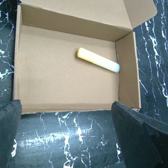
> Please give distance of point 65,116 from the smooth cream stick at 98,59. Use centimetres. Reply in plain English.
Going straight from point 65,116 to the smooth cream stick at 98,59 covers 15.1 cm.
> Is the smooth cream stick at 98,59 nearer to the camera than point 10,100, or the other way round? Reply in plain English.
Weighing point 10,100 against the smooth cream stick at 98,59 for camera distance, the nearer is point 10,100.
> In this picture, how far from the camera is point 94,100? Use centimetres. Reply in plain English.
In camera coordinates, point 94,100 has a depth of 36.0 cm.
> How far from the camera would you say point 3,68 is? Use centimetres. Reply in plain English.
Relative to the camera, point 3,68 sits at a depth of 27.7 cm.
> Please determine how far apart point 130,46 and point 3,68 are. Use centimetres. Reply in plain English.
Point 3,68 lies at a distance from point 130,46 of about 28.8 cm.
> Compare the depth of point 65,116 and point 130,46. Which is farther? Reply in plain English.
Between point 65,116 and point 130,46, the greater distance from the camera belongs to point 130,46.
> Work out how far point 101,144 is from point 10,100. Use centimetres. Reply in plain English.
The direct distance between point 101,144 and point 10,100 works out to 22.4 cm.
